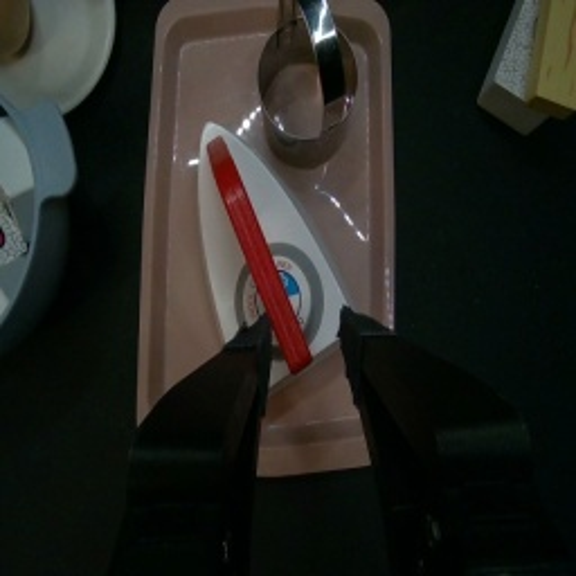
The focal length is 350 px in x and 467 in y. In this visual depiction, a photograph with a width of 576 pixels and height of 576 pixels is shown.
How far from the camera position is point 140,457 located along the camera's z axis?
0.071 m

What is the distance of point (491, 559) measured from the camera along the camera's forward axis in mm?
62

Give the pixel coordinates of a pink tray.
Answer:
(181, 91)

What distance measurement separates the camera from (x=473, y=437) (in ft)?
0.234

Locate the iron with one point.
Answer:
(271, 253)

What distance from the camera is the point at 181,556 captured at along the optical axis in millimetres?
65

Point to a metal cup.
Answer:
(313, 91)

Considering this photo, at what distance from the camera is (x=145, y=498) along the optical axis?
0.070 metres

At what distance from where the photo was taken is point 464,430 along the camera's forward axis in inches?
2.83

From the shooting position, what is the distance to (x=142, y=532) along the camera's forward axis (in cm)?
6.8
